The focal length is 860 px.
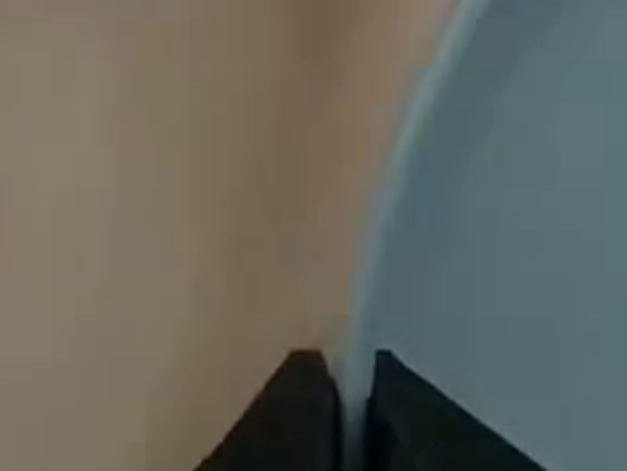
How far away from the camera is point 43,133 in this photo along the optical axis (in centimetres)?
19.7

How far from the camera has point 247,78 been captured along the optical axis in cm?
21.7

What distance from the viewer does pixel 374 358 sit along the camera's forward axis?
0.102m

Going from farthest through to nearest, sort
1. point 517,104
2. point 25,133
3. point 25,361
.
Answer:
point 25,133, point 25,361, point 517,104

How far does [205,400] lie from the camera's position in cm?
17.7

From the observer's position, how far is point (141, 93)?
0.208 metres

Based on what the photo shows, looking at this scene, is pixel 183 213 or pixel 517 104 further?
pixel 183 213

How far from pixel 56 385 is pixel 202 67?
8.8cm

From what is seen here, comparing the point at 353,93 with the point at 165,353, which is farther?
the point at 353,93

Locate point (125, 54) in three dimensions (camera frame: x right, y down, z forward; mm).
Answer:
(-47, -45, 212)

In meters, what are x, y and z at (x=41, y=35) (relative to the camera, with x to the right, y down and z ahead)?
(-0.067, -0.049, 0.209)

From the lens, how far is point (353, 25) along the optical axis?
9.16 inches

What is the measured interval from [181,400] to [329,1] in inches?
4.67

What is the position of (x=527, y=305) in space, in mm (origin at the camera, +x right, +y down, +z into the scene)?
(31, 10, 125)

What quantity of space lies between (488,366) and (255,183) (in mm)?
95

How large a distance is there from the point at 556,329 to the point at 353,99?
109 mm

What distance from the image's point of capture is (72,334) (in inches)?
6.97

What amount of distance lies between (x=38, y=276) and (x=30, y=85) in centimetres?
5.0

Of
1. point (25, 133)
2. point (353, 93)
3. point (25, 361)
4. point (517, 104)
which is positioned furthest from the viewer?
point (353, 93)

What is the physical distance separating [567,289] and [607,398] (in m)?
0.019

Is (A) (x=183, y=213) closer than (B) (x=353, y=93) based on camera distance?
Yes

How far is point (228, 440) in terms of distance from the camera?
0.078m

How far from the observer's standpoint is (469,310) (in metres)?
0.120
